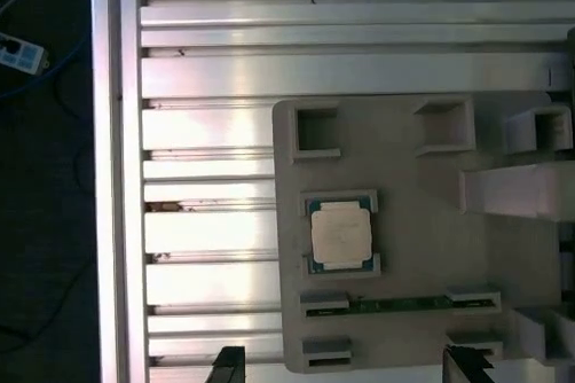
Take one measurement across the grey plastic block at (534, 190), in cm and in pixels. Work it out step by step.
Real span: about 2.6 cm
Edge pixels: (534, 164), (534, 217)
Span in the image = 217 - 164 = 53 px
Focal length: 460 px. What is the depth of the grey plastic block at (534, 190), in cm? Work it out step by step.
Distance = focal length * real span / span in the image = 460 * 2.6 / 53 = 22.6 cm
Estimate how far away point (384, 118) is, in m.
0.345
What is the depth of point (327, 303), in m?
0.321
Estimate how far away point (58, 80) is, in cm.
113.1
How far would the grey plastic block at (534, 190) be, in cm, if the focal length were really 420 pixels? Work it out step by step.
Distance = focal length * real span / span in the image = 420 * 2.6 / 53 = 20.6 cm
